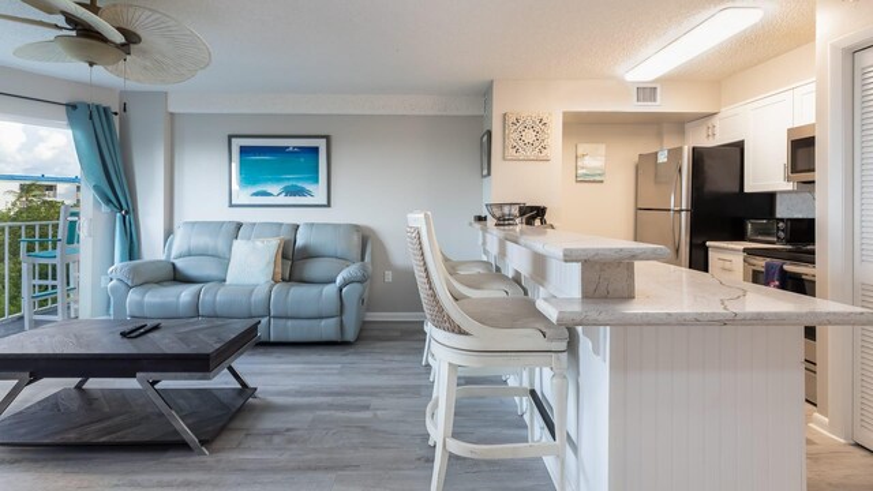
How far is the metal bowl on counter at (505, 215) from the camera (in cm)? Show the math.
Edge pixels: (485, 206), (525, 205)
True size ≈ 24.2 cm
Size in the image = √((525 − 485)² + (206 − 205)²) = 40 px
Focal length ≈ 470 px
Depth = focal length × true size ÷ size in the image = 470 × 24.2 ÷ 40 = 284.4 cm
